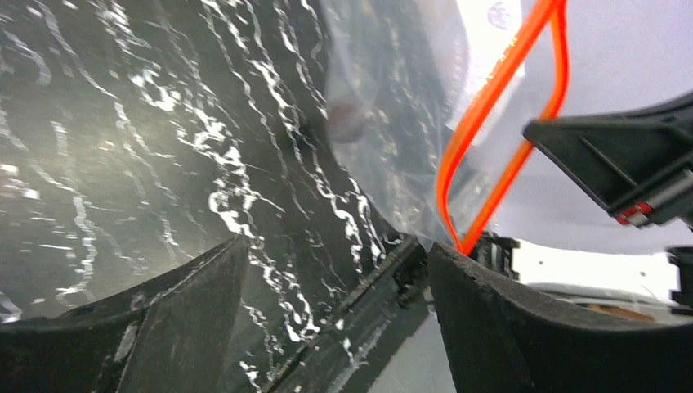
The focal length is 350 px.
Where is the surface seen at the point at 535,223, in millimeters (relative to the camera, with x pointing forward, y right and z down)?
(772, 430, 51)

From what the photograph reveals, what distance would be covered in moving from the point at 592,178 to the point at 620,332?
25.6cm

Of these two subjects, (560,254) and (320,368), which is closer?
(320,368)

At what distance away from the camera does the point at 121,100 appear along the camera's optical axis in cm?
31.4

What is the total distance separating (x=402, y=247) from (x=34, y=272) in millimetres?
456

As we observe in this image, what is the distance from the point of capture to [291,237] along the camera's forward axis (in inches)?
16.94

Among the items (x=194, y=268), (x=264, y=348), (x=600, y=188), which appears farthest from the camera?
(x=264, y=348)

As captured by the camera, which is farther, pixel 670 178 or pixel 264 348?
pixel 264 348

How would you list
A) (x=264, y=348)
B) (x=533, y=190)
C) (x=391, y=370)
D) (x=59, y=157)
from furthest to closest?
1. (x=533, y=190)
2. (x=391, y=370)
3. (x=264, y=348)
4. (x=59, y=157)

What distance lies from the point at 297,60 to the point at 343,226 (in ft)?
0.745

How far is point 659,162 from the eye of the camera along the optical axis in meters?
0.229

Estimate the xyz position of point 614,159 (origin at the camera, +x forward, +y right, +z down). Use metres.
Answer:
(0.242, 0.190, -0.028)

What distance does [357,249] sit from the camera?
507mm

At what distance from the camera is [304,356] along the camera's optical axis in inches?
17.00

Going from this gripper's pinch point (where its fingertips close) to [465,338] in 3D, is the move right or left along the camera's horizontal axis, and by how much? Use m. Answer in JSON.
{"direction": "right", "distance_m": 0.038}

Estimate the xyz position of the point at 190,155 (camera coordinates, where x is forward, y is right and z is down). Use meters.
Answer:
(0.353, -0.151, -0.045)

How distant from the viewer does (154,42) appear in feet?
1.106

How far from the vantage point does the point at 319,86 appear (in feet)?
1.573

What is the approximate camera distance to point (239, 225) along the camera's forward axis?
1.261 feet

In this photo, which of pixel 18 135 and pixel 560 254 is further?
pixel 560 254

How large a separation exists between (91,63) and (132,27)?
54 mm

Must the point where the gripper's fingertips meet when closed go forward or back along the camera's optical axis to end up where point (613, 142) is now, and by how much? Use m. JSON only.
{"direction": "forward", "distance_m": 0.089}

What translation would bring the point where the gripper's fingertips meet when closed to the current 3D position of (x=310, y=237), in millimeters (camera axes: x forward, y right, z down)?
(303, -35, 30)

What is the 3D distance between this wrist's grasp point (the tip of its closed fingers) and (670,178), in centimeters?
22.9

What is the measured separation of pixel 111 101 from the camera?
309mm

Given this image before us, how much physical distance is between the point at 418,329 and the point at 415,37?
1.714 feet

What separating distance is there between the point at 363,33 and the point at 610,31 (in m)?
0.382
